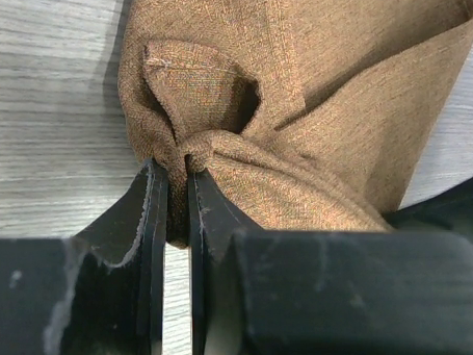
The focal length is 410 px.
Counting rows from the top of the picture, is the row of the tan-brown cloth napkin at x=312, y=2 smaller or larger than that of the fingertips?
smaller
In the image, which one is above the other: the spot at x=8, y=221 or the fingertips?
the fingertips
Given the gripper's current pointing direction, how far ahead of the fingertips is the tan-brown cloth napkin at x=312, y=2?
about 8.9 centimetres
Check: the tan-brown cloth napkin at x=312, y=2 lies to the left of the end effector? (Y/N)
N
